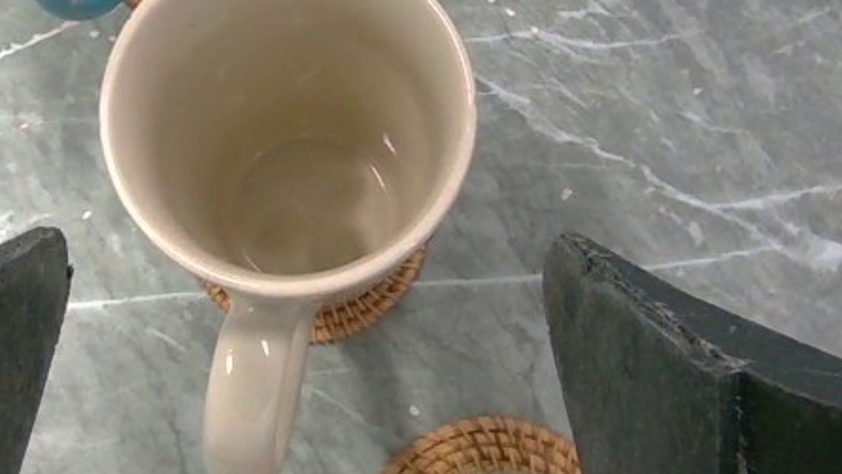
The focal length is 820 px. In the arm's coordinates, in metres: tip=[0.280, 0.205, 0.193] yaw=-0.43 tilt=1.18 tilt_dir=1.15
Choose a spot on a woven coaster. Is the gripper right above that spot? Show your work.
Woven coaster: at (484, 444)
Spot straight below the gripper: (312, 284)
Gap right in the image ≈ 0.060 m
Gap up in the image ≈ -0.040 m
Image right, in the arm's axes = (cos(yaw), sin(yaw)) = (cos(-0.43), sin(-0.43)) = (0.909, -0.417)
Image up, in the arm's axes = (-sin(yaw), cos(yaw)) = (0.417, 0.909)
Move = gap right · image right + gap up · image up = 0.060 · (0.909, -0.417) + (-0.040) · (0.417, 0.909) = (0.038, -0.061) m
Goal = tip + move = (0.280, 0.205) + (0.038, -0.061) = (0.318, 0.144) m
Length of the move = √(0.038² + (-0.061)²) = 0.072 m
Lined up (within 0.02 m)? 0.072 ≥ 0.02, so no
